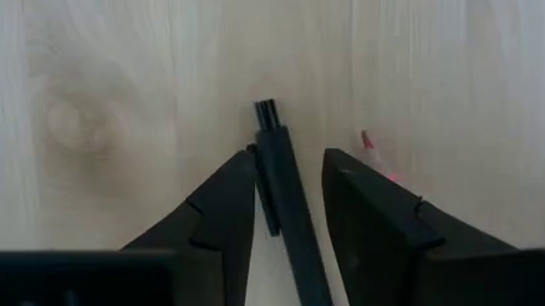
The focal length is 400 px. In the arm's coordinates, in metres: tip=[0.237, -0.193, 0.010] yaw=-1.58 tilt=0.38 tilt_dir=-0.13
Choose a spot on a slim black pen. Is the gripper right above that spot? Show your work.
Slim black pen: pixel (285, 204)
Where the gripper would land: (279, 165)
Gap right in the image ~ 0.002 m
Gap up in the image ~ -0.012 m
Image right, in the arm's axes = (cos(yaw), sin(yaw)) = (cos(-1.58), sin(-1.58)) = (-0.009, -1.000)
Image up, in the arm's axes = (-sin(yaw), cos(yaw)) = (1.000, -0.009)
Move = gap right * image right + gap up * image up = 0.002 * (-0.009, -1.000) + (-0.012) * (1.000, -0.009) = (-0.012, -0.002) m
Goal = tip + move = (0.237, -0.193) + (-0.012, -0.002) = (0.225, -0.195) m
Distance to move = sqrt((-0.012)**2 + (-0.002)**2) = 0.012 m
Lined up (within 0.02 m)? 0.012 < 0.02, so yes
